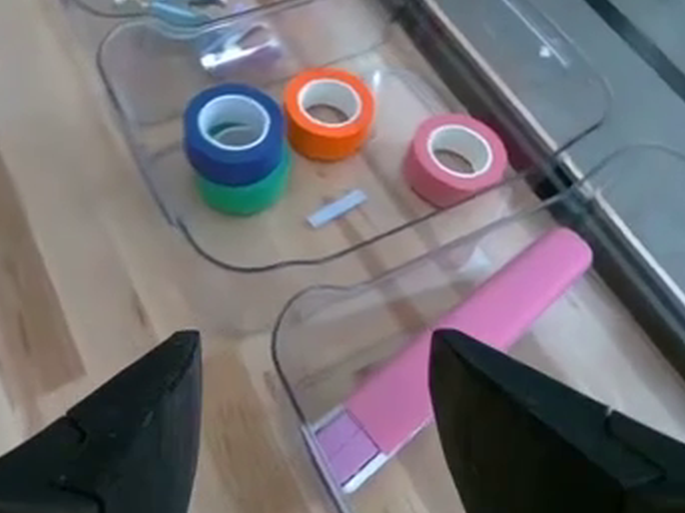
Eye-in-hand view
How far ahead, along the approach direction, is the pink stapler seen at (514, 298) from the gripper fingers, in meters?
~0.196 meters.
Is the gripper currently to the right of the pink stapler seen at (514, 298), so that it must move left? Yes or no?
No.
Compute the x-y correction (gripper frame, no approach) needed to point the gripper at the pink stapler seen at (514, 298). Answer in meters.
Right 0.115 meters, down 0.082 meters.
